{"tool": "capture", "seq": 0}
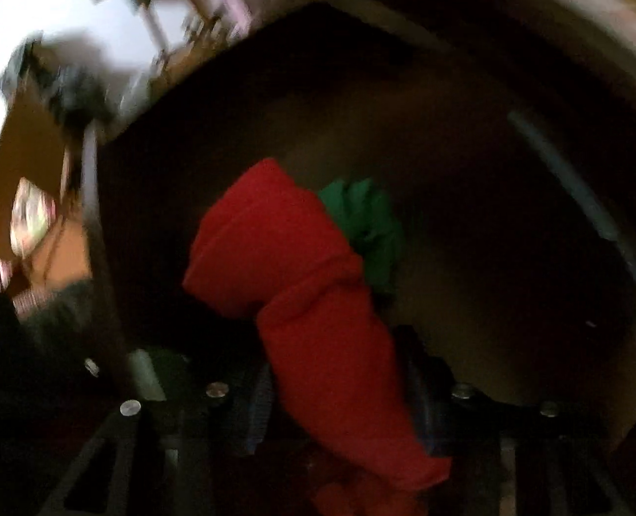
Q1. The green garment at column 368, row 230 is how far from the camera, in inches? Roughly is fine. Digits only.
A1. 6

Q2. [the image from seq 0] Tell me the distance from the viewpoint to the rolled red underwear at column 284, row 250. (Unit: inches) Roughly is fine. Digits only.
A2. 4

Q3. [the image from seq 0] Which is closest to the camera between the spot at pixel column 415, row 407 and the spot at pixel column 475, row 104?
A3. spot at pixel column 415, row 407

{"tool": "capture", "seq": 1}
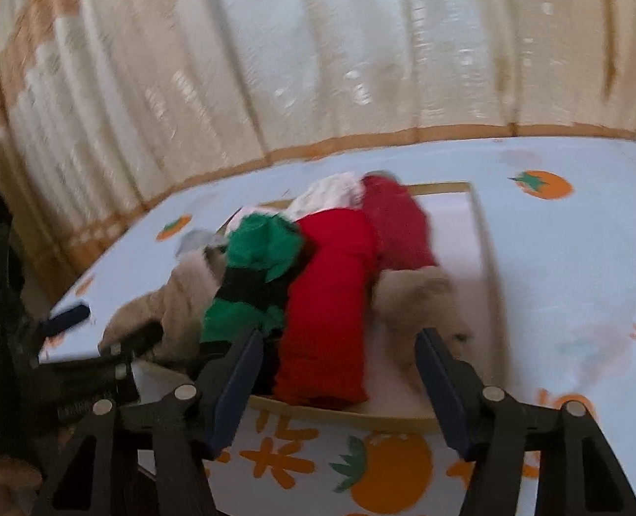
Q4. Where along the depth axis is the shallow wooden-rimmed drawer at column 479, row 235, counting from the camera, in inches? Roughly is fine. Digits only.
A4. 10

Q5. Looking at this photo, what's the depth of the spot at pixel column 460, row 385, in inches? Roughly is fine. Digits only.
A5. 3

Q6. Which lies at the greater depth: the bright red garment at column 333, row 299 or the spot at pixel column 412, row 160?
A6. spot at pixel column 412, row 160

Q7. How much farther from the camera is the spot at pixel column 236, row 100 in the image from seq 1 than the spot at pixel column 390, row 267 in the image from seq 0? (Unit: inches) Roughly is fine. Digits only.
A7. 15

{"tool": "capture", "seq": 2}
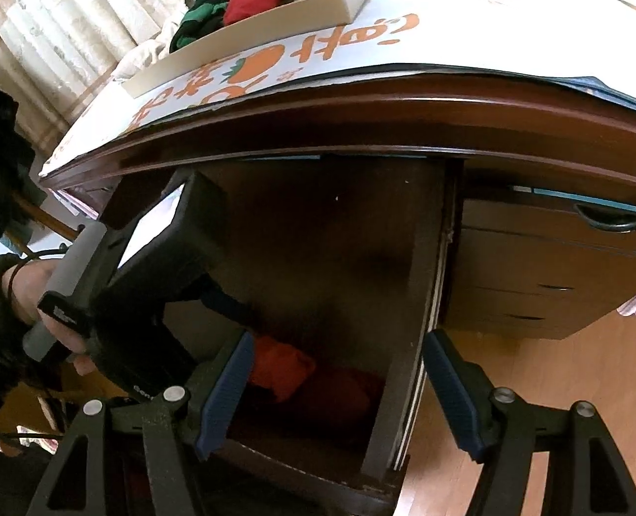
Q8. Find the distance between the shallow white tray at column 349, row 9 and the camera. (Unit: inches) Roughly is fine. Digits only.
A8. 7

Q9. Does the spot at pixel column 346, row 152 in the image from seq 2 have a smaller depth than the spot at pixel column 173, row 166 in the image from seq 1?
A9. Yes

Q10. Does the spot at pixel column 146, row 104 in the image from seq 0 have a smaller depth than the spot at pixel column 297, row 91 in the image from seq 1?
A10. Yes

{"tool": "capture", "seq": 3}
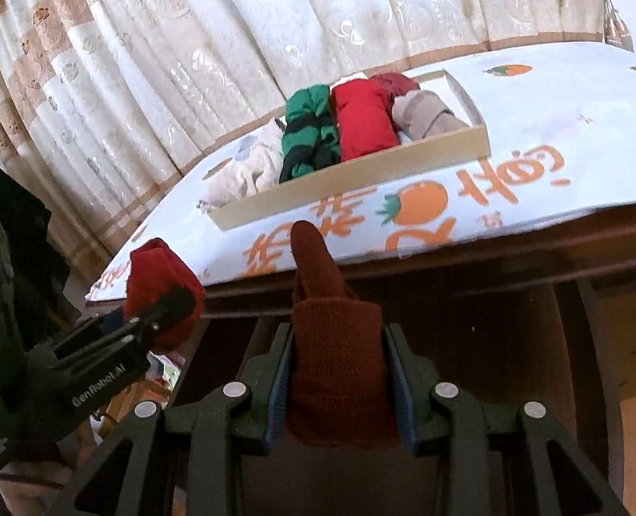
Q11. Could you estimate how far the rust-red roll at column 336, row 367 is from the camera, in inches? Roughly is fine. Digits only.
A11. 4

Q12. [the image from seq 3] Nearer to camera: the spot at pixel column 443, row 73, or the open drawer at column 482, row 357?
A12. open drawer at column 482, row 357

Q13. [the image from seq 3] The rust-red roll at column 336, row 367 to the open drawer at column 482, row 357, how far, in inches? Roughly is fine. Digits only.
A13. 9

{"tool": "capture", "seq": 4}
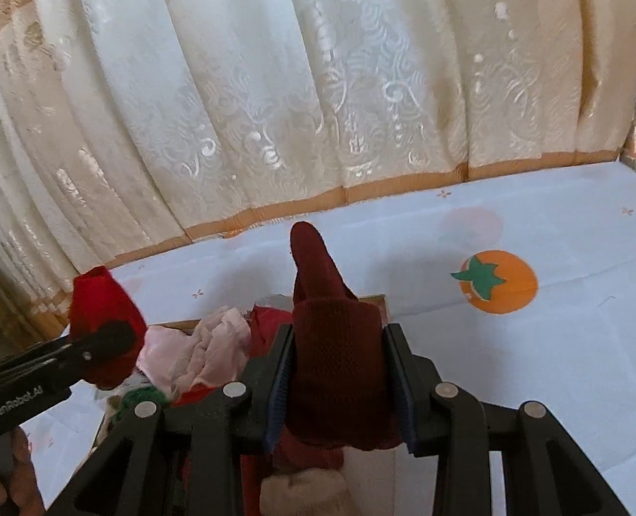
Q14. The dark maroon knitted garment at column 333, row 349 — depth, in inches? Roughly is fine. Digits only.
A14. 4

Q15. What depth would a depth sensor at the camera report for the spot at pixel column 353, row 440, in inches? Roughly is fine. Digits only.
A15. 3

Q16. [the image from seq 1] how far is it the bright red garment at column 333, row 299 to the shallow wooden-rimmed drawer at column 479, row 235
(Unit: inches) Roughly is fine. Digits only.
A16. 6

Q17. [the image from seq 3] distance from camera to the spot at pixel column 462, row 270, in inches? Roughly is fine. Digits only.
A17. 7

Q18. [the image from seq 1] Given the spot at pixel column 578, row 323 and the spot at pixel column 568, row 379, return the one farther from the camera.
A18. spot at pixel column 578, row 323

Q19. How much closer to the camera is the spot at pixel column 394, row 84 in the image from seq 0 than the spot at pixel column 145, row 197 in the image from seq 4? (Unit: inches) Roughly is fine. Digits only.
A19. 11

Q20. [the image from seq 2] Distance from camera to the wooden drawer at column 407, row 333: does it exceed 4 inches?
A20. Yes

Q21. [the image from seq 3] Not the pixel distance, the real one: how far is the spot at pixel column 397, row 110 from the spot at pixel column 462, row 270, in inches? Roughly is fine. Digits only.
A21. 7

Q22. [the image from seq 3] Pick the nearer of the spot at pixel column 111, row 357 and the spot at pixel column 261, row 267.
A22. spot at pixel column 111, row 357

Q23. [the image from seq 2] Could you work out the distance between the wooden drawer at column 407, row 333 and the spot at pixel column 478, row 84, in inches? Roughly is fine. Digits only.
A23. 5

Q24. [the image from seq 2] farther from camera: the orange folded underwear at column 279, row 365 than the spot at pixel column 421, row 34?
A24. Yes

